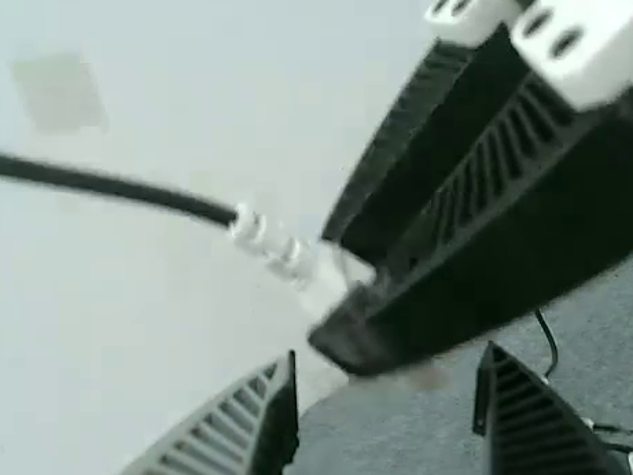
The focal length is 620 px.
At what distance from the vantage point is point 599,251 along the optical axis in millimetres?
88

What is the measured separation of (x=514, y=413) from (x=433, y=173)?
5.7 cm

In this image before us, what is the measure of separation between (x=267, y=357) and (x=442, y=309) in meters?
0.532

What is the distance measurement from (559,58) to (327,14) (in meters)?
0.617

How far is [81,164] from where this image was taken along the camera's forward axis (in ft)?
1.706

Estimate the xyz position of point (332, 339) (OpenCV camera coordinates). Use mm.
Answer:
(3, 21, 124)

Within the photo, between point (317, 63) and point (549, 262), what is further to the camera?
point (317, 63)

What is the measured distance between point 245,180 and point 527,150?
0.527m

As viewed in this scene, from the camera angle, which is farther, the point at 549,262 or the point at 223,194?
the point at 223,194

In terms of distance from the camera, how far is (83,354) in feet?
1.704

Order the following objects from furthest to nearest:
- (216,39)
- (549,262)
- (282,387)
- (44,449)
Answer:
(216,39) > (44,449) > (282,387) > (549,262)

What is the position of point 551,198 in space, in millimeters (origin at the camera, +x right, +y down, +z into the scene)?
(33, -6, 86)

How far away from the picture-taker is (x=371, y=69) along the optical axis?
698mm

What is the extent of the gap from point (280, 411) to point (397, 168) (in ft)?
0.200

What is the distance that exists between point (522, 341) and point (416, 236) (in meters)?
0.569

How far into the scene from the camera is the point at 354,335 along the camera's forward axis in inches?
4.62

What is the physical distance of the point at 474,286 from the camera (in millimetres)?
98

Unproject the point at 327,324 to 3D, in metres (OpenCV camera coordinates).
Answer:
(0.002, 0.018, 0.128)

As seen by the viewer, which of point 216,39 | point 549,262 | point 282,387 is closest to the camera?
point 549,262

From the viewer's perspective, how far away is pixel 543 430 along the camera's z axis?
9.7cm

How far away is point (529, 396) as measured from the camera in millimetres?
107

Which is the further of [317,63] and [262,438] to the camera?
[317,63]

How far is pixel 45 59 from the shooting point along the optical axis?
19.88 inches
